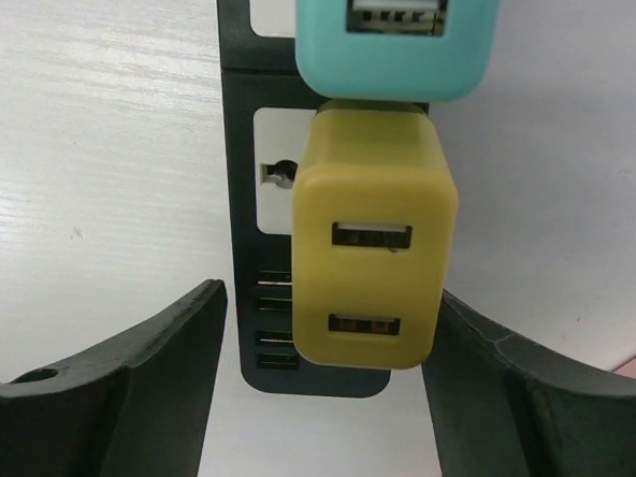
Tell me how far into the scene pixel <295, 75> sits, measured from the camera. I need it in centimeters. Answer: approx. 10.5 cm
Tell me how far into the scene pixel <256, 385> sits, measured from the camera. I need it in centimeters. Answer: approx. 15.3 cm
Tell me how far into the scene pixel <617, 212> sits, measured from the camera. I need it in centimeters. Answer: approx. 14.9 cm
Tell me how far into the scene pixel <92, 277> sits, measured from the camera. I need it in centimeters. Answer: approx. 17.4 cm
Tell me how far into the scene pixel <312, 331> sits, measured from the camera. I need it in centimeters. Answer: approx. 8.4 cm
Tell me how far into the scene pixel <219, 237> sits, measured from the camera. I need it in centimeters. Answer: approx. 16.2 cm
